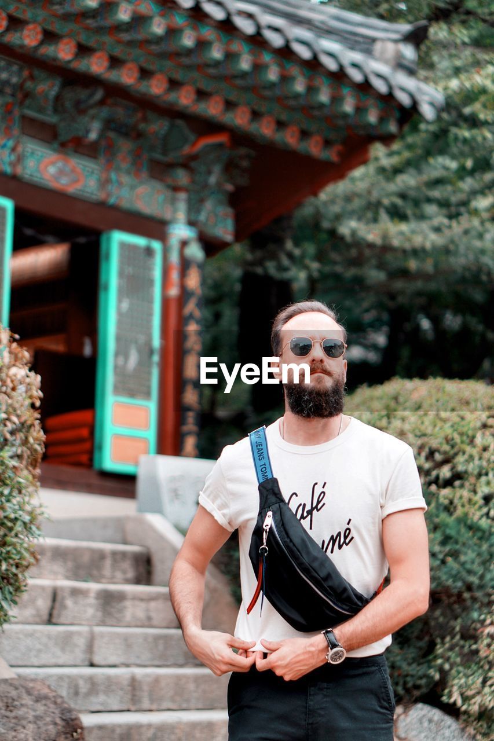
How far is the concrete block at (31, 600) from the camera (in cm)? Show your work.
Endpoints: (33, 579), (33, 624)
Real size ~ 22.0 cm
Apparent size = 624 - 579 = 45 px
Focal length ~ 1090 px
Distance = focal length * real size / apparent size = 1090 * 22.0 / 45 = 532.9 cm
